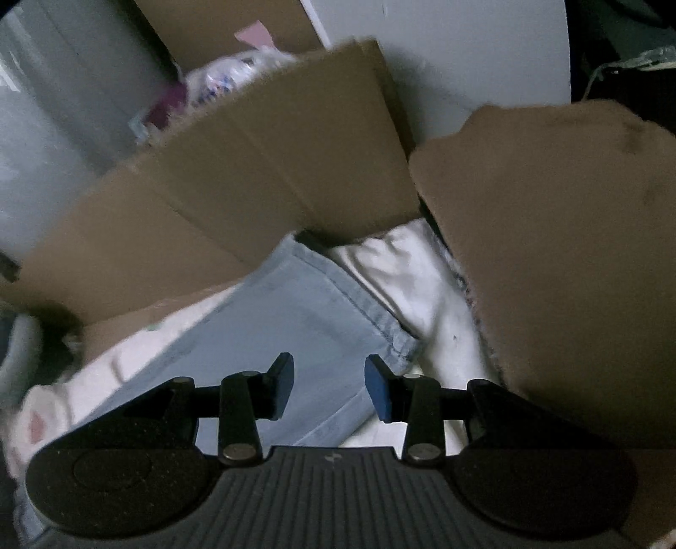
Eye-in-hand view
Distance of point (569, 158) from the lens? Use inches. 5.5 in.
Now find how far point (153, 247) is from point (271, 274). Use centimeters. 15.3 cm.
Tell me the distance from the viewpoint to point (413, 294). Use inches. 10.4 in.
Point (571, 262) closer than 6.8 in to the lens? Yes.
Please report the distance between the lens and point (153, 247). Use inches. 12.9 in.
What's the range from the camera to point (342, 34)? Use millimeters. 184 mm.
